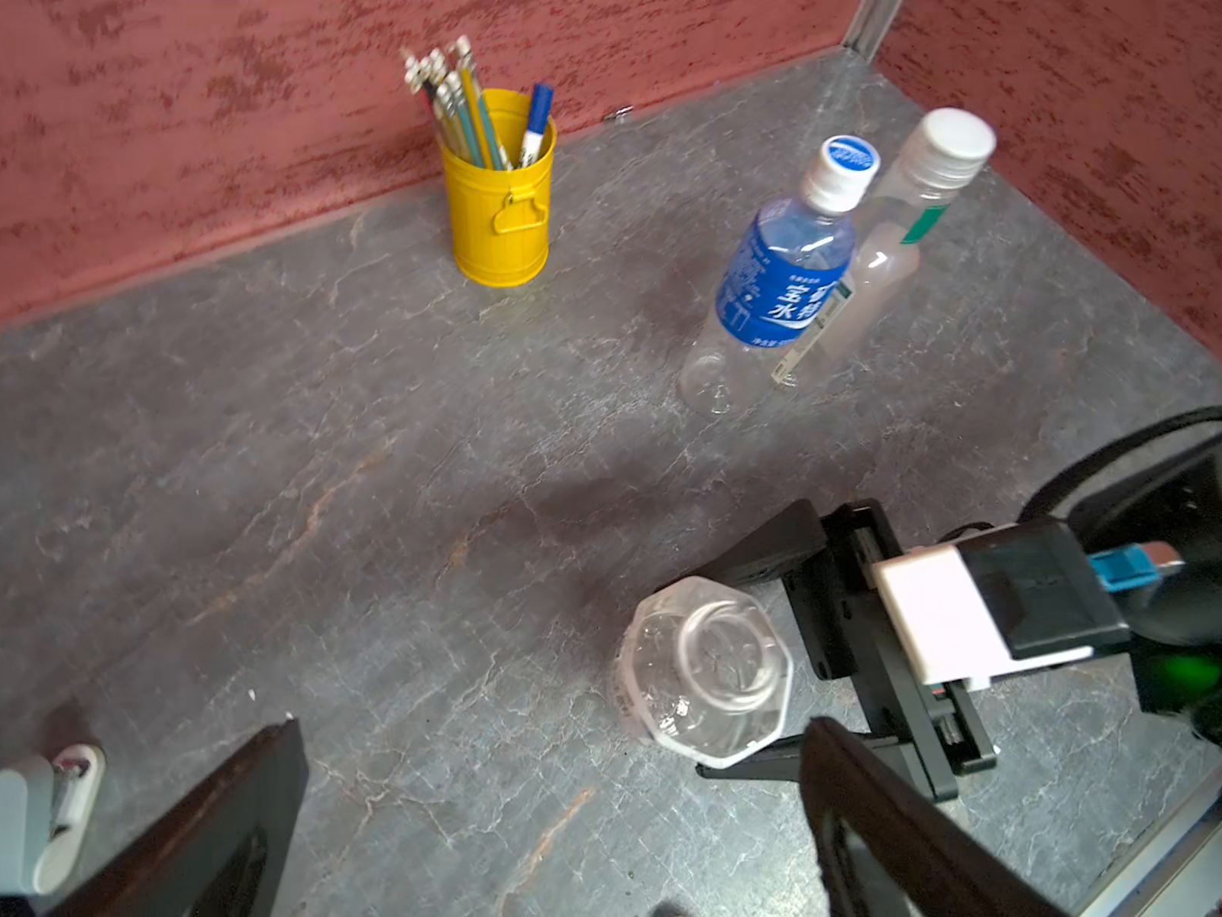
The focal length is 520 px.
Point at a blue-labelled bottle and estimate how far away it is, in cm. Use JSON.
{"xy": [795, 250], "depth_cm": 29.5}
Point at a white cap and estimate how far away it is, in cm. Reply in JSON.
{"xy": [846, 163], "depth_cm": 26.4}
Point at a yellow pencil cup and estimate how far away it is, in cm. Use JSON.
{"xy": [495, 202], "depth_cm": 40.6}
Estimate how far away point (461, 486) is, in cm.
40.3
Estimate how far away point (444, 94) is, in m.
0.322
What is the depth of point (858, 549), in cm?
22.8
